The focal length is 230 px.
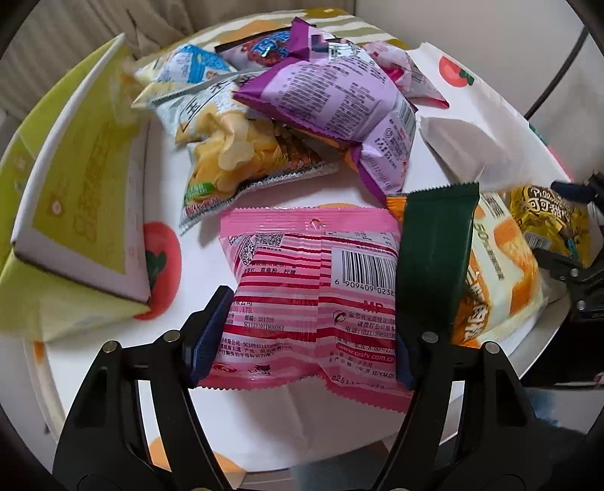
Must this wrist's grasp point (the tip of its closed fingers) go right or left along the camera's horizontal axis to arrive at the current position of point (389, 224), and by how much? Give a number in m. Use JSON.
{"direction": "right", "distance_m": 0.047}

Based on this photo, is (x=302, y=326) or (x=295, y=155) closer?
(x=302, y=326)

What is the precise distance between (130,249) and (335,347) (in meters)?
0.15

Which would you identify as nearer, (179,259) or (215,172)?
(215,172)

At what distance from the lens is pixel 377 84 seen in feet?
0.40

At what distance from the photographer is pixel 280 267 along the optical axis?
100 mm

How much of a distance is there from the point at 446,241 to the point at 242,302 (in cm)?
8.6

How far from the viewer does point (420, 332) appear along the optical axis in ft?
0.23

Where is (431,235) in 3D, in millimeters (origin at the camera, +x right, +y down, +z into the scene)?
(54, 1, 86)

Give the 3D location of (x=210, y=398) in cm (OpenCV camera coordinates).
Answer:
(-6.4, 11.7, 12.4)

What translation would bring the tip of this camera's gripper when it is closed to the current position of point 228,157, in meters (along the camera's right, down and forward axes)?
(-0.044, -0.080, 0.002)

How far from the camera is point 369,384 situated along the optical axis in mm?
70

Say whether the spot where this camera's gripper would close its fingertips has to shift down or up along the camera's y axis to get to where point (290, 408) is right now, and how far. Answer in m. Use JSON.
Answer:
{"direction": "down", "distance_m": 0.082}

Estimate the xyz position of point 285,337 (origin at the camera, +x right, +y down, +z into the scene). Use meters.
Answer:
(-0.006, 0.040, 0.082)

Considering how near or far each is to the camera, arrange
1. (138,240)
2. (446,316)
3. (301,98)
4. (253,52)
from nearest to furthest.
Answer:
(446,316) < (301,98) < (138,240) < (253,52)

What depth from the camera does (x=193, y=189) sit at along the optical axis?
0.14 meters

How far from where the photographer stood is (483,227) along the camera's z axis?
4.21 inches

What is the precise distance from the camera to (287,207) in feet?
0.57

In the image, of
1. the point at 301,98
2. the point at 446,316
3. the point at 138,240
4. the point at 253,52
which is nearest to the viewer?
the point at 446,316

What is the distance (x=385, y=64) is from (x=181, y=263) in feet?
0.88

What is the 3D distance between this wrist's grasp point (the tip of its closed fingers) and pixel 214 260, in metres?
0.07

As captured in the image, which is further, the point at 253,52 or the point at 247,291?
the point at 253,52

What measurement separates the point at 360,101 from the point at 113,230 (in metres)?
0.18

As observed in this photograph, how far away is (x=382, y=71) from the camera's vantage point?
12.4 cm

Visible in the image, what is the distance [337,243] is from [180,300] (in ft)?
0.41

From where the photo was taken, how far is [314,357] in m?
0.08

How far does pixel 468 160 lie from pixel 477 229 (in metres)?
0.08
